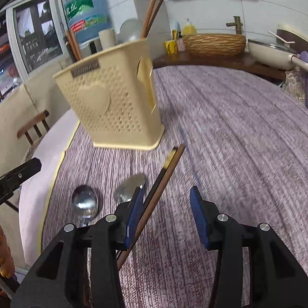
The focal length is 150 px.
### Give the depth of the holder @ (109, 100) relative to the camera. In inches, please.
I'd estimate 6.7in.

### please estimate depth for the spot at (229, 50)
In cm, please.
Estimated at 52.2cm.

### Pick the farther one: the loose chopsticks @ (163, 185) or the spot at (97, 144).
The spot at (97, 144) is farther.

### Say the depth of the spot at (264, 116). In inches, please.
Roughly 8.6in.

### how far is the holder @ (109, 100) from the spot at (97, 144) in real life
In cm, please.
It's about 11.6cm.

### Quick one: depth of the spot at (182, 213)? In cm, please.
It's about 14.7cm away.

